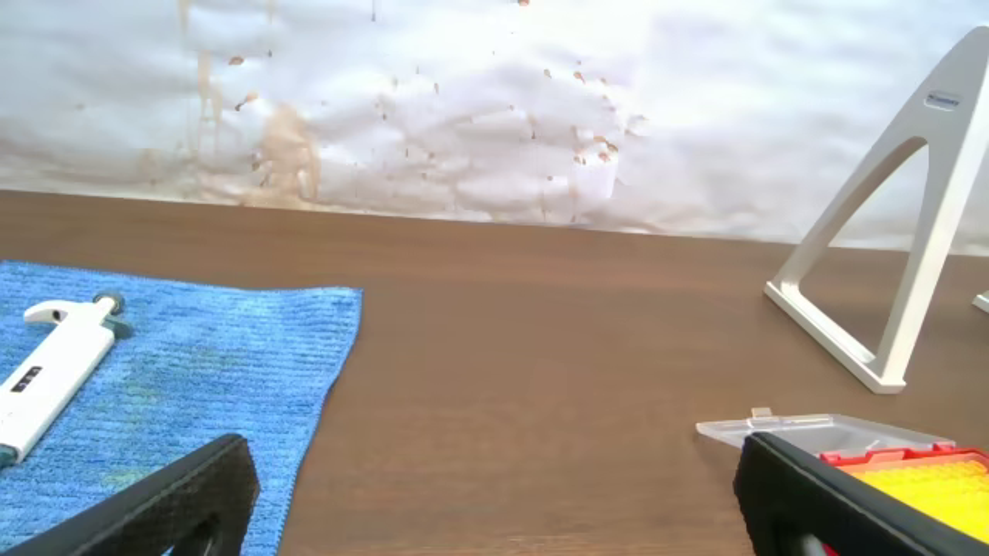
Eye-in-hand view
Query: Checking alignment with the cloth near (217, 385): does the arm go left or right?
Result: left
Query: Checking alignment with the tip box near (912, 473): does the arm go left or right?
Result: right
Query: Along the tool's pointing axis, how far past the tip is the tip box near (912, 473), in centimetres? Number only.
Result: 14.1
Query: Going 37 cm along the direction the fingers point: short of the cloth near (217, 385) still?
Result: no
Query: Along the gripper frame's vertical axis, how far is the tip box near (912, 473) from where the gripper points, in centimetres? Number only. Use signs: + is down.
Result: 14.2
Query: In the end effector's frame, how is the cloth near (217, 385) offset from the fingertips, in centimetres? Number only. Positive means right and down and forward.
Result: -19.0, 13.7, 18.3
